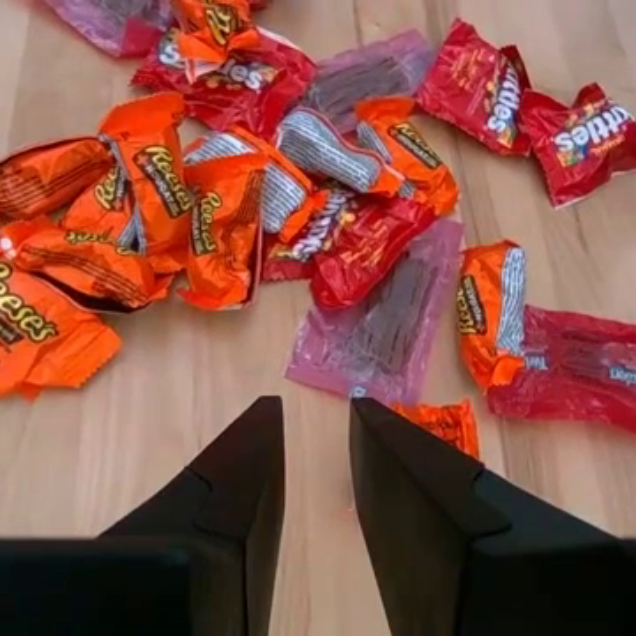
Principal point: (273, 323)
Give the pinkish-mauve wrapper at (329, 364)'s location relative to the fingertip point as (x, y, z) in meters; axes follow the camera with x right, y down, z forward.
(0.016, 0.000, 0.154)
